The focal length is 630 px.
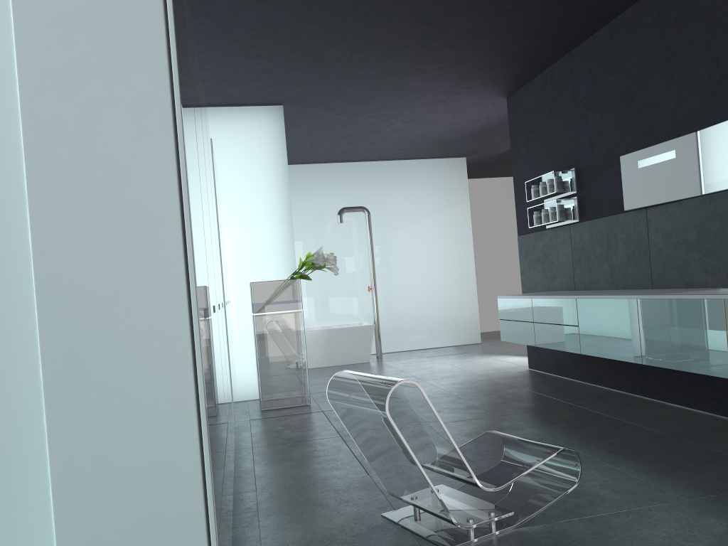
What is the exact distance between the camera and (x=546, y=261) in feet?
26.3

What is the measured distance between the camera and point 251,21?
566cm

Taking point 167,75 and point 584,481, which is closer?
point 167,75

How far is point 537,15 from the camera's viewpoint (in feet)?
19.8

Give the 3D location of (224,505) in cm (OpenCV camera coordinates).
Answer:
(-48, 75, 217)

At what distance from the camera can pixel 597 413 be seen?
5780mm

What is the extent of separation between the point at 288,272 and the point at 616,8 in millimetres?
4709

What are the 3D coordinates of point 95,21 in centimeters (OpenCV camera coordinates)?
(-70, -69, 163)

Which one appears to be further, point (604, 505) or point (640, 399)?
point (640, 399)

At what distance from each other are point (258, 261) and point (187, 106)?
6244 millimetres

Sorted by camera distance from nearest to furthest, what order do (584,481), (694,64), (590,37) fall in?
(584,481) → (694,64) → (590,37)

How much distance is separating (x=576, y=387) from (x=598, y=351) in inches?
61.4

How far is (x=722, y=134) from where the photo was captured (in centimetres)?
498

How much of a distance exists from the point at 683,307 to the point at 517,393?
110 inches

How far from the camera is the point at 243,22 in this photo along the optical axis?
5.66 m

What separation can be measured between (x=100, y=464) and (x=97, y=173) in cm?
75

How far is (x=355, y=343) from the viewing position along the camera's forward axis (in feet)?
36.2

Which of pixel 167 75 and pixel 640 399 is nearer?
pixel 167 75

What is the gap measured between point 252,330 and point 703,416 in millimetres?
5126

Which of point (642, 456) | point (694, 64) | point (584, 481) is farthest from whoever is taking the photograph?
point (694, 64)

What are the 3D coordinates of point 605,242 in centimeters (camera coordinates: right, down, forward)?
(257, -47, 671)

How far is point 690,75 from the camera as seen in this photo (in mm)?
5318

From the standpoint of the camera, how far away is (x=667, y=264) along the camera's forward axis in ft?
18.9
